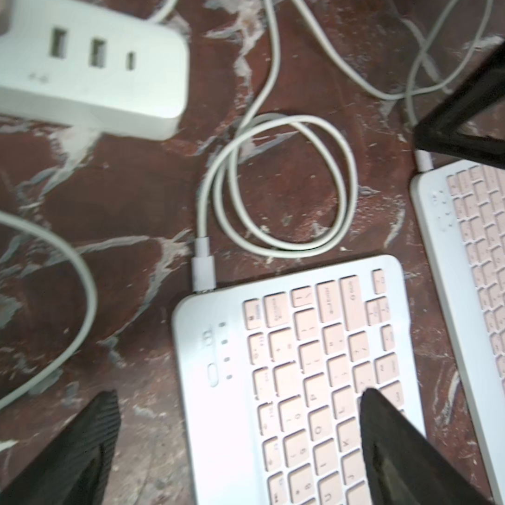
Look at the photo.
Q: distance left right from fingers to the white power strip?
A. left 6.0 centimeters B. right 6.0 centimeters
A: A
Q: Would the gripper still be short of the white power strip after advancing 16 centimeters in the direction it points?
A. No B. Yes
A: A
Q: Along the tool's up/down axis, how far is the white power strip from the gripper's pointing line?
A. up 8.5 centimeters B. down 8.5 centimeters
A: A
